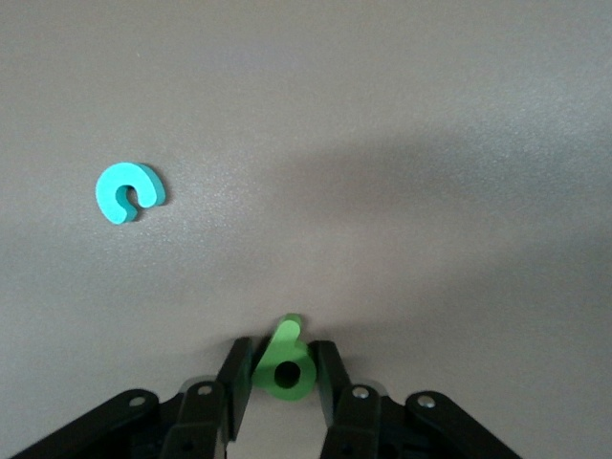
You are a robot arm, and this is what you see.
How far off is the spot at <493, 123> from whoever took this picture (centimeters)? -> 14.2 centimeters.
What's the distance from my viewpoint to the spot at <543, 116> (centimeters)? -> 14.1 centimeters.
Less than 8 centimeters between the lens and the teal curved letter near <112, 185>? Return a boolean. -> False
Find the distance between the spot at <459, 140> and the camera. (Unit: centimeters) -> 14.3 centimeters.
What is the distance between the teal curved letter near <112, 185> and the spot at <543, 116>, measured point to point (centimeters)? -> 17.0 centimeters.
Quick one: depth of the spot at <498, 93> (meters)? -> 0.141 meters.
